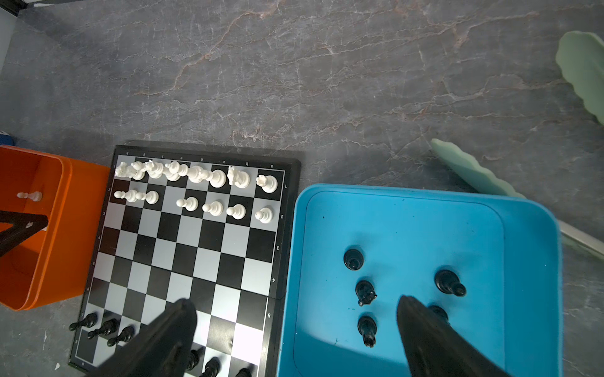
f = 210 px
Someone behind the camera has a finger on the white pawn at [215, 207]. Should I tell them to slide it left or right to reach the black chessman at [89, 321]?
left
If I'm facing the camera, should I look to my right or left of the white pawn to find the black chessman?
right
